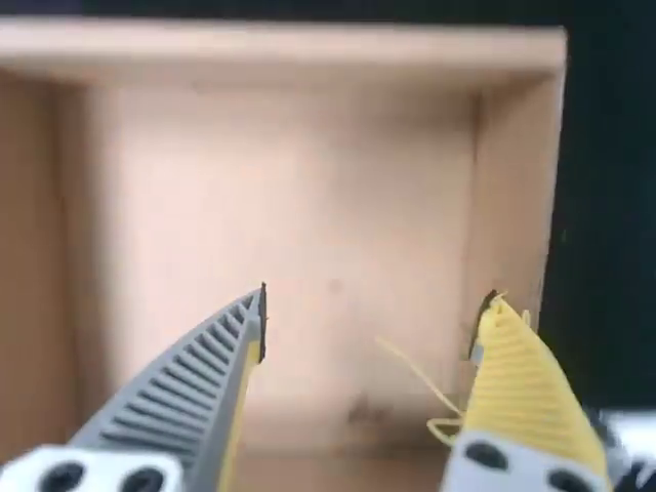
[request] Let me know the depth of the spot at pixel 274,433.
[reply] Along the camera's viewing axis, the spot at pixel 274,433 is 19.2 centimetres out.
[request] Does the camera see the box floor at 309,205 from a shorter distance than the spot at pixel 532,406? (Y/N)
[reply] N
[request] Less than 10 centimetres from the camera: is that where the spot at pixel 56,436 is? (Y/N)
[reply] N
